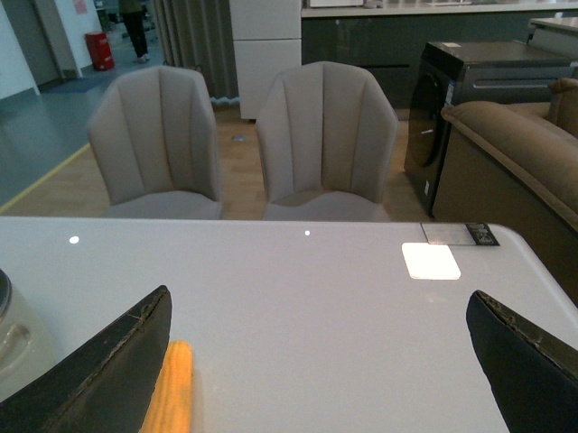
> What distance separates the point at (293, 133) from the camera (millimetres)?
Looks like 1165 mm.
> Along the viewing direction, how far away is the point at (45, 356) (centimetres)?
43.7 cm, roughly.
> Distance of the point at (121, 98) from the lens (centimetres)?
I'd say 113.5 cm.
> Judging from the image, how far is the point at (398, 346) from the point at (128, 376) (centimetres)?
Approximately 48.6 cm.
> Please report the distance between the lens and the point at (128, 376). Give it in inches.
It's roughly 3.0 in from the lens.
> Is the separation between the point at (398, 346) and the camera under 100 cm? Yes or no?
Yes.
